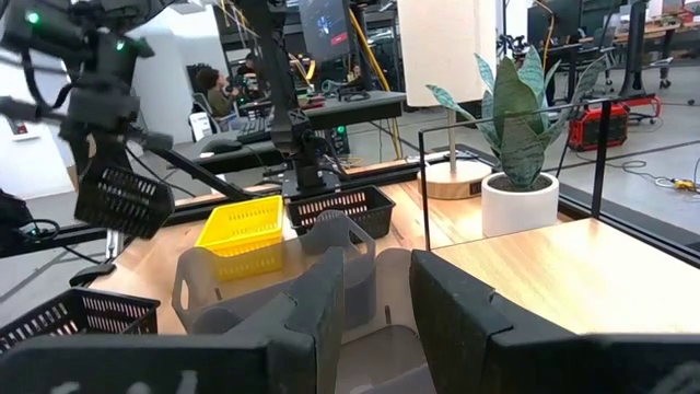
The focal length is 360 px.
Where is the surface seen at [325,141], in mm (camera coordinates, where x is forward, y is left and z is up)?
(760, 48, 123)

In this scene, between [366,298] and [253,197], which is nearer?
[366,298]

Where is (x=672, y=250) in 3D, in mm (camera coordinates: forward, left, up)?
(378, -349, -55)

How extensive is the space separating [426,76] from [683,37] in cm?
557.4

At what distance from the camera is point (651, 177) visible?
3.223 meters

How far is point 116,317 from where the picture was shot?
1.358ft

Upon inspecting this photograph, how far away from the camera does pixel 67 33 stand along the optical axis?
408 millimetres

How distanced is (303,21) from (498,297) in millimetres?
1404

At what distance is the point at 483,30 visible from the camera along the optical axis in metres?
0.522

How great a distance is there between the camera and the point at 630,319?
25.5 cm

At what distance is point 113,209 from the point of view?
15.87 inches

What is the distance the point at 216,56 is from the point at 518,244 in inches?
160.46

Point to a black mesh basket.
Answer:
(124, 203)

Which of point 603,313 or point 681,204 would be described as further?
point 681,204

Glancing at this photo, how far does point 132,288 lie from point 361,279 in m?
0.366

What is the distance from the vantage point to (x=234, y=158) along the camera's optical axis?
1.004 meters

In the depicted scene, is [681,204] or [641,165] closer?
[681,204]

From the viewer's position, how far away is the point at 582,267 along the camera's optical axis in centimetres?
31.8
